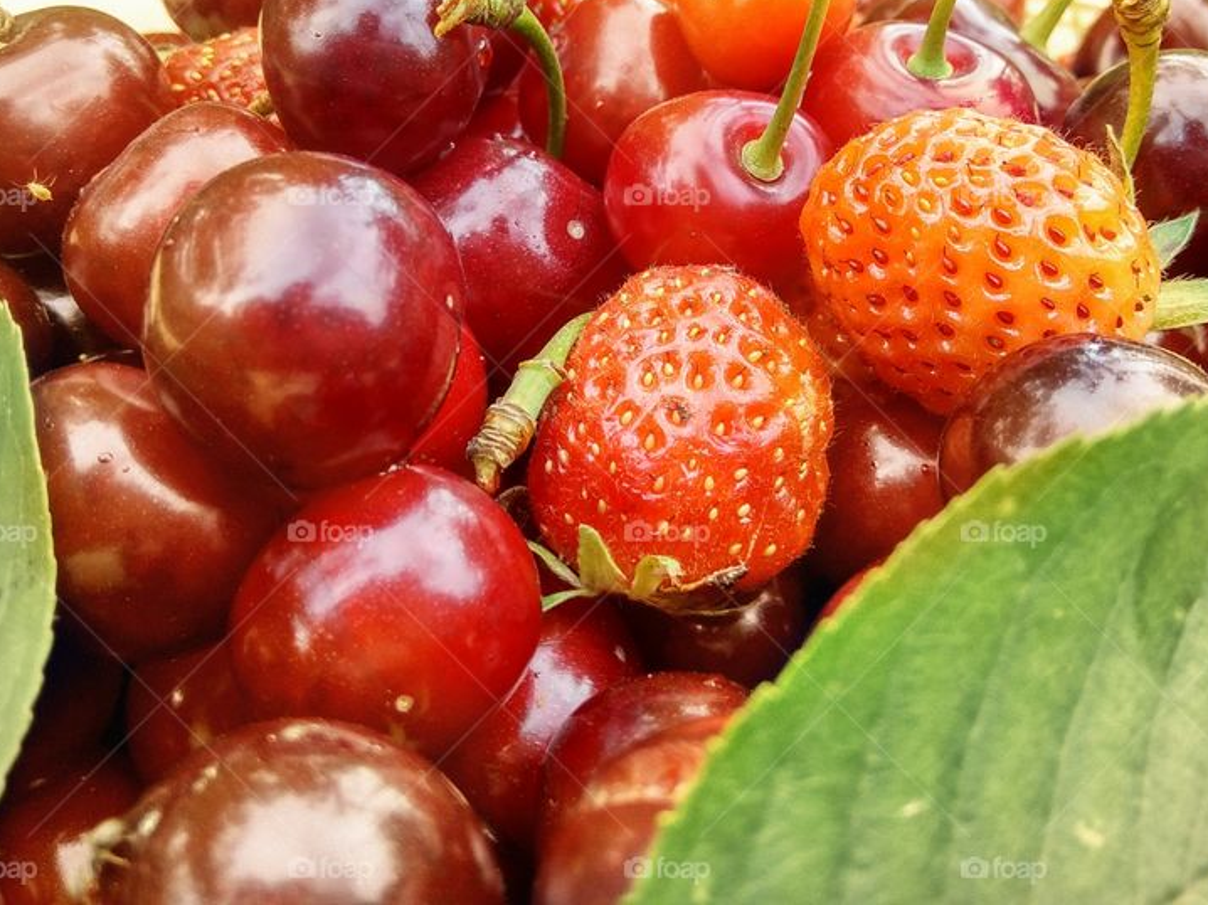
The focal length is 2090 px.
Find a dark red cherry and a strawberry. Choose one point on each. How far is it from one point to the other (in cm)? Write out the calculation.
Dark red cherry: pixel (307, 317), depth ~ 12.2 cm
Strawberry: pixel (971, 246), depth ~ 13.6 cm
Difference in the image plane ~ 4.1 cm
Depth difference = 13.6 - 12.2 = 1.4 cm
Straight-line distance = sqrt(difference in the image plane**2 + depth difference**2) = sqrt(4.1**2 + 1.4**2) = 4.3 cm
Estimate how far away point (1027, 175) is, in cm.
13.9
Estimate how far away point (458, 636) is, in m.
0.125
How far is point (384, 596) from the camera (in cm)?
12.5
